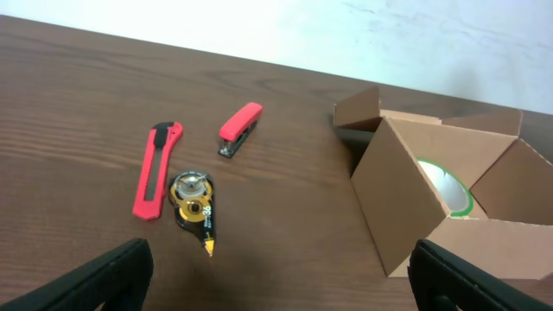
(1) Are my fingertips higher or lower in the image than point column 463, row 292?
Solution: The fingertips are higher in the image.
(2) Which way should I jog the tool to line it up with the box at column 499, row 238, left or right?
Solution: Should be right.
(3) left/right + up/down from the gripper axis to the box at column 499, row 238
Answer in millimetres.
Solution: To center the box at column 499, row 238 on the tool axis, the gripper moves 191 millimetres right and 96 millimetres down.
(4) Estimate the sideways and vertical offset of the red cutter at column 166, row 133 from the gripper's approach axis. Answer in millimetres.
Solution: The gripper should go 137 millimetres left and 54 millimetres down.
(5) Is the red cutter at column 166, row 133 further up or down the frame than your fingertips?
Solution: The red cutter at column 166, row 133 is further up in the frame.
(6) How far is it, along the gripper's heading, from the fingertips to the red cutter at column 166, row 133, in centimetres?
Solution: About 24.9 centimetres along the axis.
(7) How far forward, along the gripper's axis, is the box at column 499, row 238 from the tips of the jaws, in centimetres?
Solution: 11.3 centimetres ahead.
